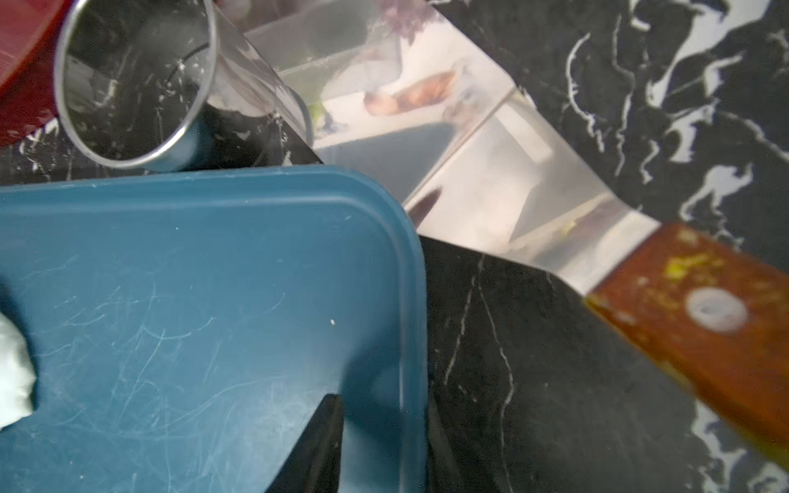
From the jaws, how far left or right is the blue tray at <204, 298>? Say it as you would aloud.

left three inches

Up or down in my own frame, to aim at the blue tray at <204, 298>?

up

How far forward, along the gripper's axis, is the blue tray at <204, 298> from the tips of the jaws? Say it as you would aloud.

one inch

